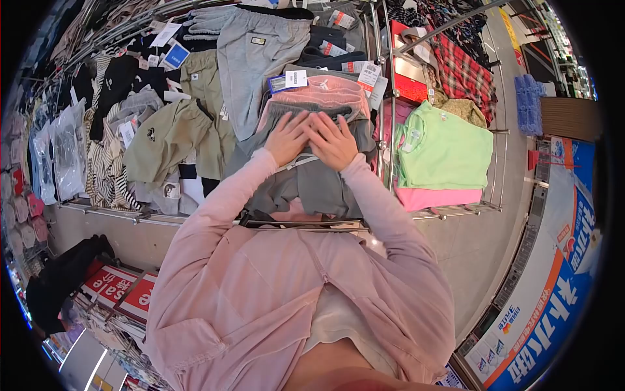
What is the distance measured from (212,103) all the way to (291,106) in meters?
0.24

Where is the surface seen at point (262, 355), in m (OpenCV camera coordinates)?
(-0.036, 0.153, 0.127)

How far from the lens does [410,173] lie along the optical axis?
1.855 ft

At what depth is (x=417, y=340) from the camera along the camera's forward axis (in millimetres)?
150

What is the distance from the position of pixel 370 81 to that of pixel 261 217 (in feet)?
1.66

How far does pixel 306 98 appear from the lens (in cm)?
46.8

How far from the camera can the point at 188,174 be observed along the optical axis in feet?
1.88

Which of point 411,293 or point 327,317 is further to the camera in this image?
point 411,293

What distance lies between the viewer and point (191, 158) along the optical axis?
571mm

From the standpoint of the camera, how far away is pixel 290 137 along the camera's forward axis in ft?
1.47

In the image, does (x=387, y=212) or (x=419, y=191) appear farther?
(x=419, y=191)

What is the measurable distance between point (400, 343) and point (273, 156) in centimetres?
42.6

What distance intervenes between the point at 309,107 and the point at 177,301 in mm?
469

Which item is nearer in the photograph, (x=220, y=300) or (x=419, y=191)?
(x=220, y=300)

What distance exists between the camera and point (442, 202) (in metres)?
0.65

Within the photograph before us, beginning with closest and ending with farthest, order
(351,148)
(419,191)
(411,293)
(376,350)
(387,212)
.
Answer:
(376,350), (411,293), (387,212), (351,148), (419,191)

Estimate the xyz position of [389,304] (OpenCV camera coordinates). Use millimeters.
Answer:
(114, 158, 211)

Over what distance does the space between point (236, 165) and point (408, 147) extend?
54.3 centimetres

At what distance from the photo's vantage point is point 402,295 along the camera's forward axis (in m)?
0.22

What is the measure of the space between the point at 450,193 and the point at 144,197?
112.4 cm

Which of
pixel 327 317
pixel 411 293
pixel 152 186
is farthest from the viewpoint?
pixel 152 186

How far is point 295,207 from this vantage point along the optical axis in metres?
0.60

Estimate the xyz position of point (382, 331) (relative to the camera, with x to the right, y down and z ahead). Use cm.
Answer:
(8.6, 15.9, 15.9)
